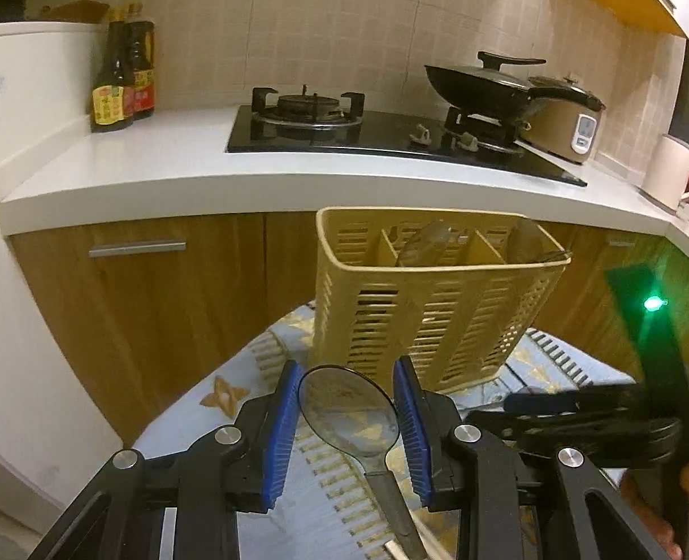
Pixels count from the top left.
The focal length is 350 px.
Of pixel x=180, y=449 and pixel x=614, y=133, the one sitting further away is pixel x=614, y=133.
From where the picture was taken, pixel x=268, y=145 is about 46.0 centimeters away.
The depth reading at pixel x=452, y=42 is 83.6 centimeters.
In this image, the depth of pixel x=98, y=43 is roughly 49.9 centimeters.
